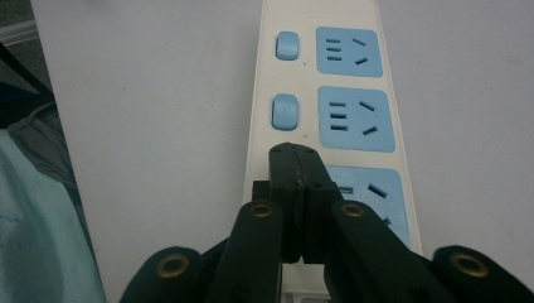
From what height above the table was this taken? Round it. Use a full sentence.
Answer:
The lens's height over the table is 14 cm.
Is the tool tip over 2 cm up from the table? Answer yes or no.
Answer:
yes
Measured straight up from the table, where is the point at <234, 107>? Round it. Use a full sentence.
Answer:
Measured up from the table, the point at <234, 107> is at 0 cm.
